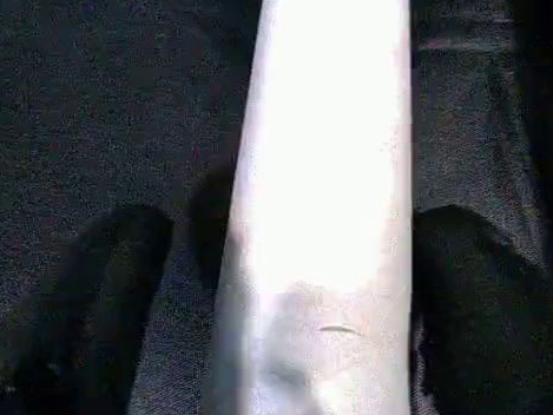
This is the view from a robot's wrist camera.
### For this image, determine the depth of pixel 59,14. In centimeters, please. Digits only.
16.4

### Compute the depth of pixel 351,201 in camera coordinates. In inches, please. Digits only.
3.3

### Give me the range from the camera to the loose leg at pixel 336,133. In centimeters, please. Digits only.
8.6

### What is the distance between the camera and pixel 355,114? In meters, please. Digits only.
0.088

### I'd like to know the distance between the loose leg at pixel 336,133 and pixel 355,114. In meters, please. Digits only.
0.005

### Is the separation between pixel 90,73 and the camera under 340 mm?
Yes

